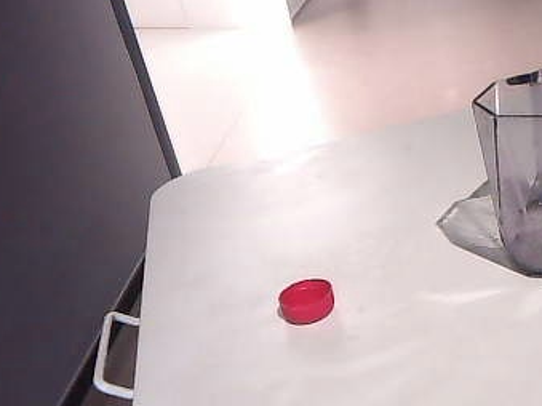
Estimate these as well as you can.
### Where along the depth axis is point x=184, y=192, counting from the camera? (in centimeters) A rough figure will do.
roughly 69 cm

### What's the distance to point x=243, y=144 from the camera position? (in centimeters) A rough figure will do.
roughly 293 cm

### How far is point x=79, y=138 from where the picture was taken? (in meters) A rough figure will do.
roughly 1.94 m

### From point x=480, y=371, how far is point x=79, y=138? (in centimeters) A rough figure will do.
roughly 171 cm

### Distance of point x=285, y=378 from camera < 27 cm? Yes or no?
no

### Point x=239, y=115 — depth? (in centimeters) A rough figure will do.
roughly 327 cm

